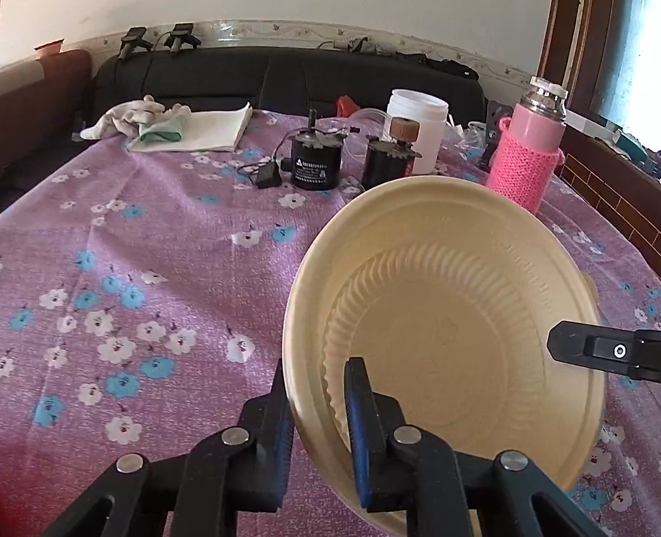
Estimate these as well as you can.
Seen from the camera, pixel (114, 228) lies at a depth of 0.285 m.
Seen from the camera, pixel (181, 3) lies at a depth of 1.178 m.
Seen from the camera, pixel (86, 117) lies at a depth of 1.197 m.
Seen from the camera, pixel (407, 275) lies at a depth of 0.159 m.
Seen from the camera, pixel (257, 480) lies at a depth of 0.063 m.
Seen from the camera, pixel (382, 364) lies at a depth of 0.147 m.
